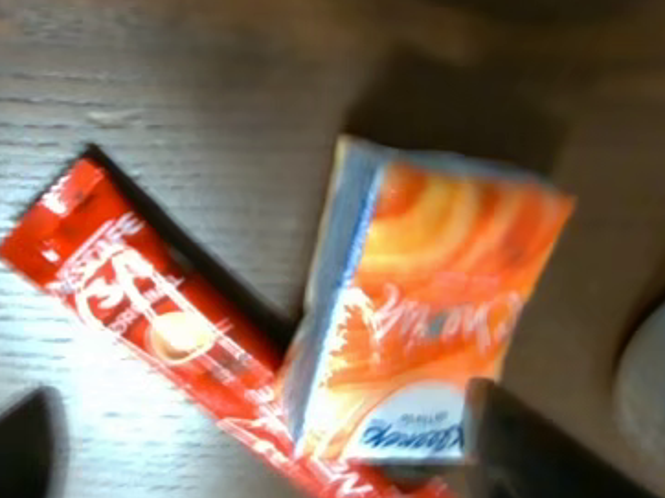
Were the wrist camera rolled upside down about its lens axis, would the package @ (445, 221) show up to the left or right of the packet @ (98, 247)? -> Left
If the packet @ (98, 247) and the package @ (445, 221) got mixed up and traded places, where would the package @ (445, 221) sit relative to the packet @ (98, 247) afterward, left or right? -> Left
